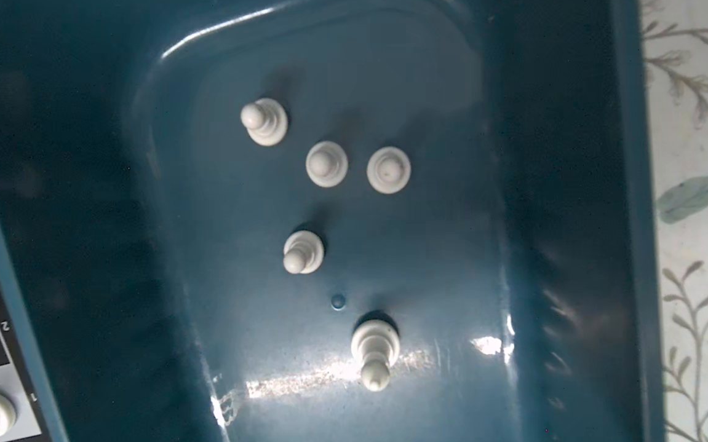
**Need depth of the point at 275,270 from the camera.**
approx. 168 millimeters

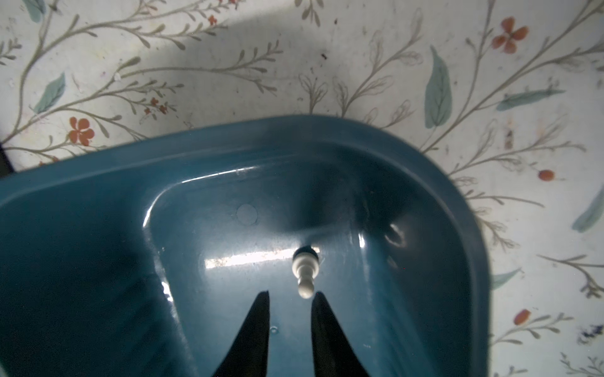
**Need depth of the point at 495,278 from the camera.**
approx. 125 millimeters

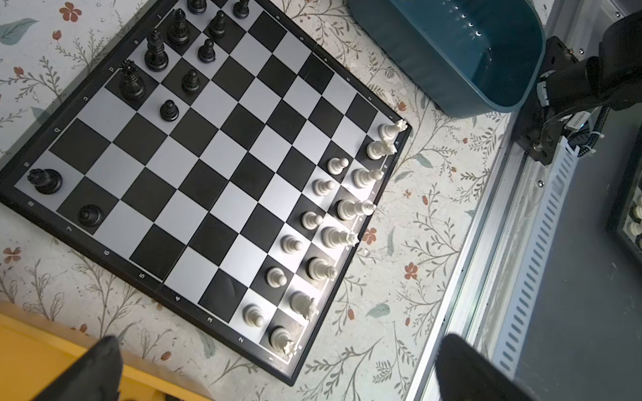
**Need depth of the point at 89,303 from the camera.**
approx. 242 millimeters

